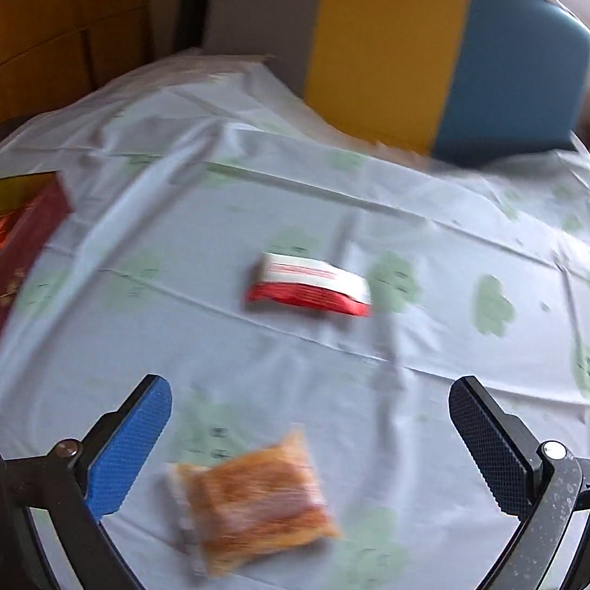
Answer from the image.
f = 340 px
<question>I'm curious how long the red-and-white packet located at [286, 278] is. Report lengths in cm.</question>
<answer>Roughly 8.8 centimetres.</answer>
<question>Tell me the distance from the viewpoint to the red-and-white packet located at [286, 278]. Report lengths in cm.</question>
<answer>Roughly 25.1 centimetres.</answer>
